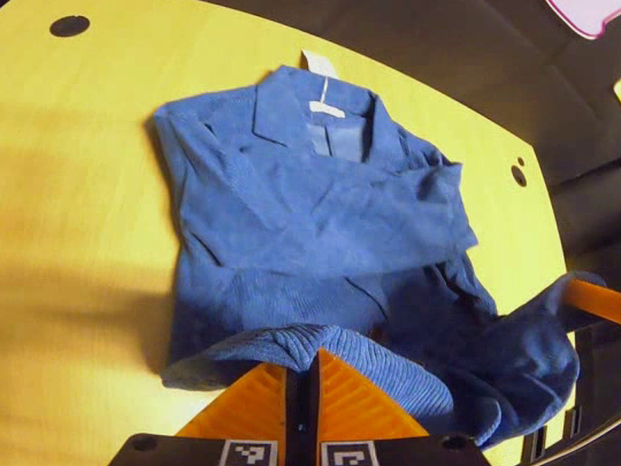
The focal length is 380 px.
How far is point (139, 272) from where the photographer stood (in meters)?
0.29

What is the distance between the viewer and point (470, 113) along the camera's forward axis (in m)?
0.69

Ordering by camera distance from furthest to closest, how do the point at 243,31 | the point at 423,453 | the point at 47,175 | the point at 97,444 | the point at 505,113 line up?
the point at 505,113, the point at 243,31, the point at 47,175, the point at 97,444, the point at 423,453

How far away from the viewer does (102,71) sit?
1.162 feet

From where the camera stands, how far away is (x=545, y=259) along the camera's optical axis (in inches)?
24.10

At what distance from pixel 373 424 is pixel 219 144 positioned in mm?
289

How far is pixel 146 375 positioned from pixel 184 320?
0.212 feet

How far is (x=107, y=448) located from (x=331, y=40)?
696mm

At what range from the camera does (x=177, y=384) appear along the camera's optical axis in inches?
9.77

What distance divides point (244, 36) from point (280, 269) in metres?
0.41

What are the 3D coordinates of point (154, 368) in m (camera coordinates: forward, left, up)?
(0.267, 0.128, -0.128)

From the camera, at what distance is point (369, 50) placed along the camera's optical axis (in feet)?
1.86

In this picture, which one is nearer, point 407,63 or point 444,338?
point 444,338

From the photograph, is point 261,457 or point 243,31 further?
point 243,31

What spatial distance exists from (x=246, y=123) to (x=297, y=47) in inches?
8.97

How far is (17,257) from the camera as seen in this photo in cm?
24.6

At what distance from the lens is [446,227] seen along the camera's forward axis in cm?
43.7

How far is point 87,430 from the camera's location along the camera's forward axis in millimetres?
219

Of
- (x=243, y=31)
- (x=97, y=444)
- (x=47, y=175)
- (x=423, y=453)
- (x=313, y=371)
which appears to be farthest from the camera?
(x=243, y=31)

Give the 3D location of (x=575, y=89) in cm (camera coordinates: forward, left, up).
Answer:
(53.8, -52.9, 32.0)

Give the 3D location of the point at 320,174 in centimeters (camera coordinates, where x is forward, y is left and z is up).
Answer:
(39.7, -1.1, 7.3)

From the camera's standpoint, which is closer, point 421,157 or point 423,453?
point 423,453

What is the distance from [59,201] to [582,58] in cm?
79.4
